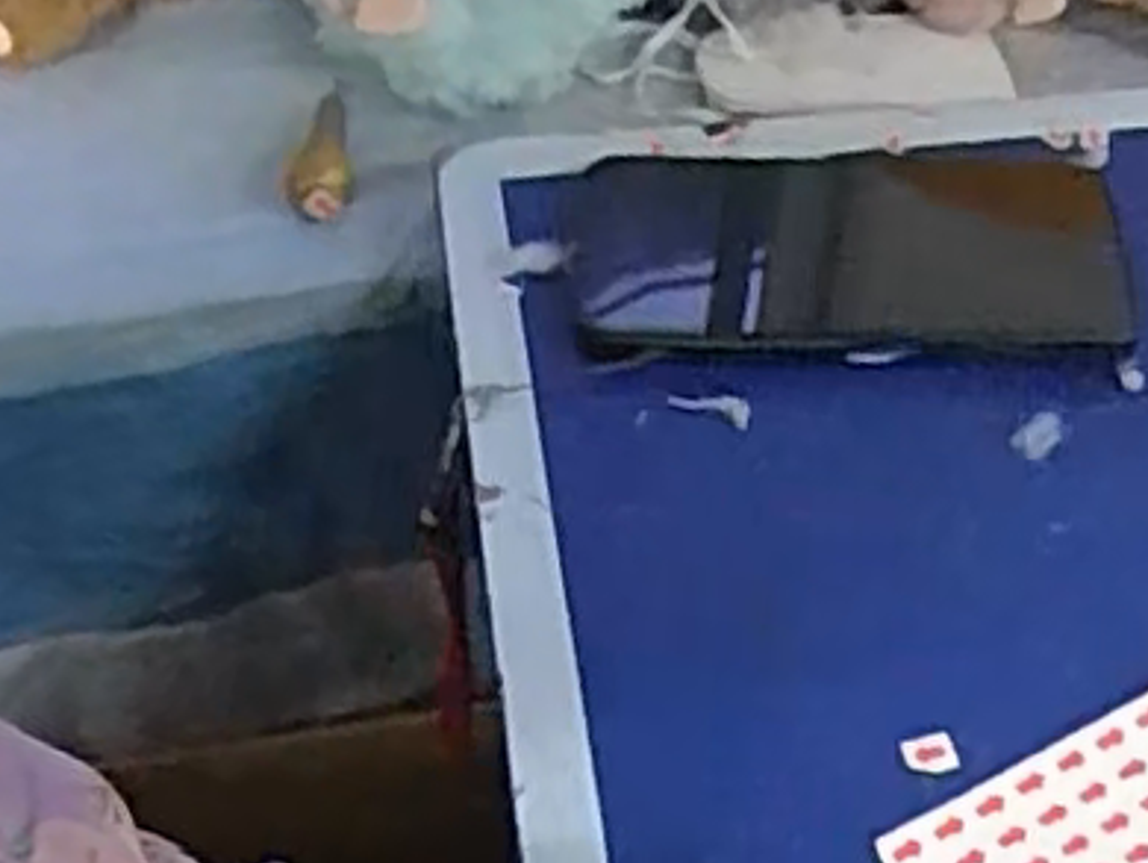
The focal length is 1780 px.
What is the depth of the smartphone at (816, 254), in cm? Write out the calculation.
Opposite edges: (565, 254), (1126, 250)
Real size across the line of sight ~ 17.4 cm
Apparent size = sqrt((1126 - 565)**2 + (254 - 250)**2) = 561 px
Depth = focal length * real size / apparent size = 1780 * 17.4 / 561 = 55.2 cm
